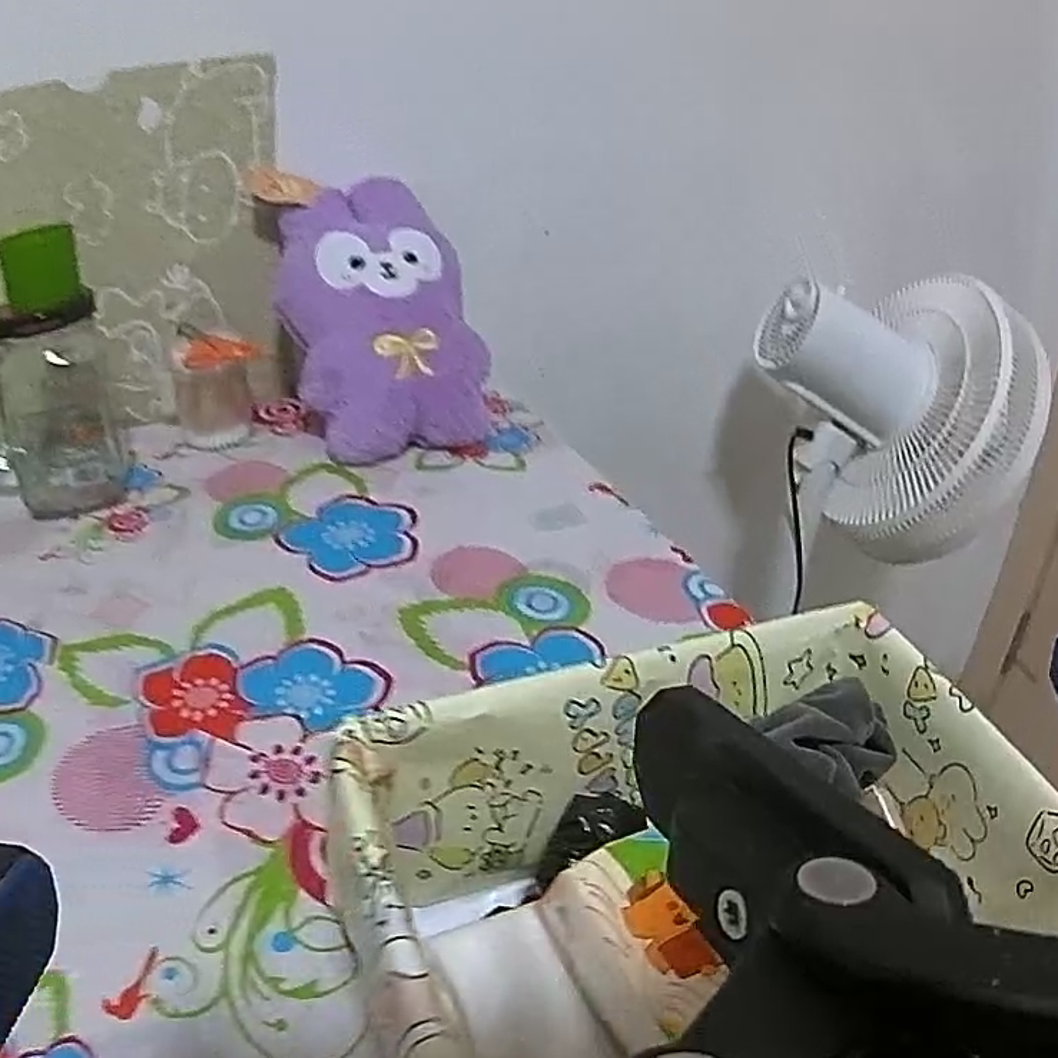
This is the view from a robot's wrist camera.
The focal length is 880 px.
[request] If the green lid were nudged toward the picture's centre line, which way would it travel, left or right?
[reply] Right.
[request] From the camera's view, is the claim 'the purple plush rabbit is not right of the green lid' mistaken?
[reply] Yes.
